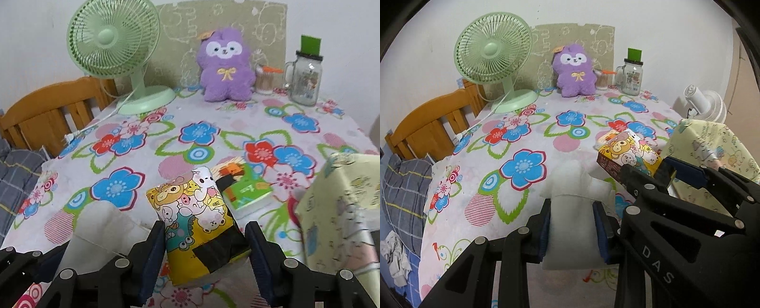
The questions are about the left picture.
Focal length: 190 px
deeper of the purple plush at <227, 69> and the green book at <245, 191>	the purple plush
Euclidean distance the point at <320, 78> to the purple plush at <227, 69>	23.7 cm
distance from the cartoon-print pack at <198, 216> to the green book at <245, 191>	10.5 cm
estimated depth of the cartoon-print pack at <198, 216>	11.4 cm
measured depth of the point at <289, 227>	18.4 cm
